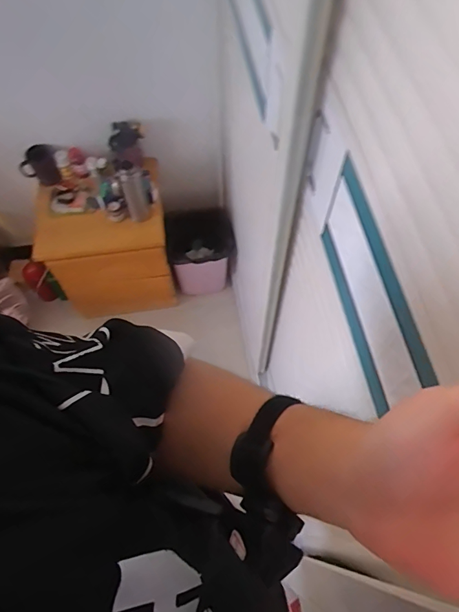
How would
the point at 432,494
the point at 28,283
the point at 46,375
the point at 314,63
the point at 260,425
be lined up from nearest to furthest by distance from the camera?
the point at 432,494 < the point at 46,375 < the point at 260,425 < the point at 314,63 < the point at 28,283

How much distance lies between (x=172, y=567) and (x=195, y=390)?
13.0 centimetres

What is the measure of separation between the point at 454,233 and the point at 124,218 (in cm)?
119.5

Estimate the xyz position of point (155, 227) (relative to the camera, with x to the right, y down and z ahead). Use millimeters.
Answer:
(-229, -243, 1348)

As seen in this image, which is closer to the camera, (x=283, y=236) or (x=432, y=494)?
(x=432, y=494)

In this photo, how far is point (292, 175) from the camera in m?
0.698

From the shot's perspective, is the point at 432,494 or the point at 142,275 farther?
the point at 142,275

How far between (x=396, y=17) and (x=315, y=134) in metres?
0.248

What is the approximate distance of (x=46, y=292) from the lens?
1763 millimetres

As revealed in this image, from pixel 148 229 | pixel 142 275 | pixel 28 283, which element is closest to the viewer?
pixel 148 229

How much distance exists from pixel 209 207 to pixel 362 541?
1535 mm

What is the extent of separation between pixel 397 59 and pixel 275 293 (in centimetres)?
67.1

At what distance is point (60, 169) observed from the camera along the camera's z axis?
4.378ft

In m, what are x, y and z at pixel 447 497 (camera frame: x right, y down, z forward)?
(0.111, 0.097, 0.222)

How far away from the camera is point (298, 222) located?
80.4cm

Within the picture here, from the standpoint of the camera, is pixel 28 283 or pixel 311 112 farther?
pixel 28 283

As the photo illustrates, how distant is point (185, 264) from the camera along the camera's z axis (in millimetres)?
1563

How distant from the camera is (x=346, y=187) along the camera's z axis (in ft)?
1.872

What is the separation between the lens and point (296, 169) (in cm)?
68.8

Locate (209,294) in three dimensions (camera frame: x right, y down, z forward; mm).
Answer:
(-85, -50, 1818)

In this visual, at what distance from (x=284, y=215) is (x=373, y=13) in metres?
0.375

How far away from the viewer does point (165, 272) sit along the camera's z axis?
5.176 ft

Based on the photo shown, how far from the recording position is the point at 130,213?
140.2 centimetres
